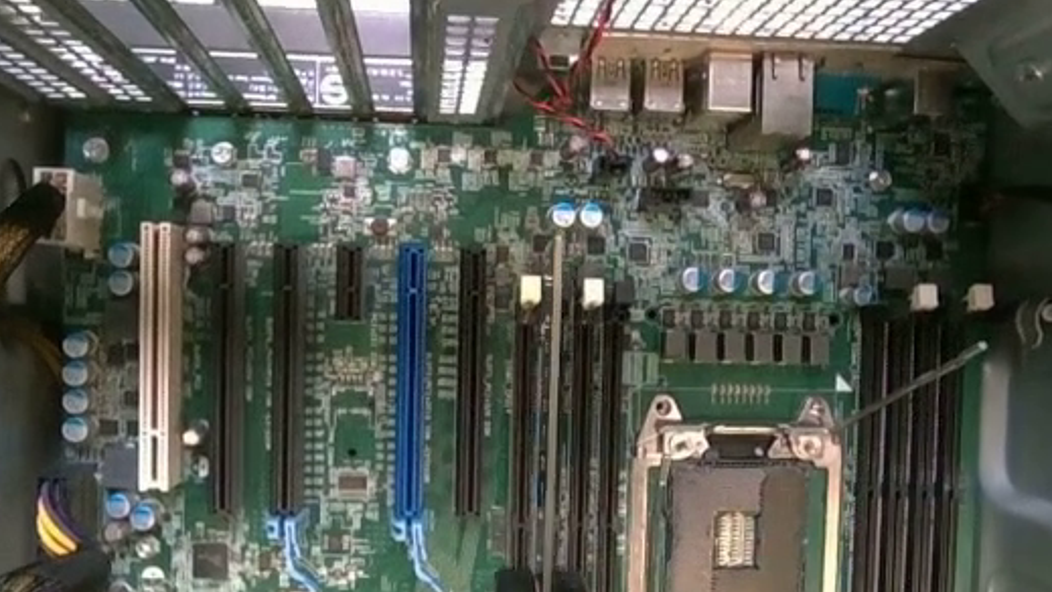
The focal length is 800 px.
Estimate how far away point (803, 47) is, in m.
0.244
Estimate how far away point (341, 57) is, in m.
0.210
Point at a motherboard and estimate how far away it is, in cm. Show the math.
Pixel: (388, 363)
Edges: (64, 432), (862, 362)
Apparent size = sqrt((862 - 64)^2 + (432 - 362)^2) = 801 px
Actual size ≈ 27.4 cm
Distance from the camera = focal length * actual size / apparent size = 800 * 27.4 / 801 = 27.4 cm
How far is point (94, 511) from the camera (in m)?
0.263
